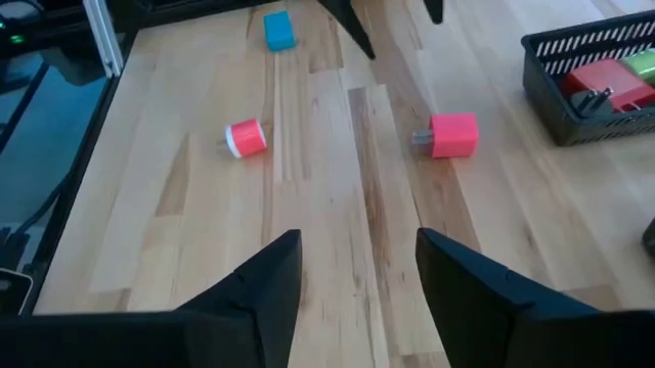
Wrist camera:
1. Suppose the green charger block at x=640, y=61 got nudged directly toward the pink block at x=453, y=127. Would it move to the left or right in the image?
left
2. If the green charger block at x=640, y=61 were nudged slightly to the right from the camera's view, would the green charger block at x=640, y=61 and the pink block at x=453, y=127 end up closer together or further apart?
further apart
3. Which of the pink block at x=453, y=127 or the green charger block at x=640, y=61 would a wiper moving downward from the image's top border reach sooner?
the green charger block
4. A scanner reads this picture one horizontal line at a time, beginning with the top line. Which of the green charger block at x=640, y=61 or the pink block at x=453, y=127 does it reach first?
the green charger block
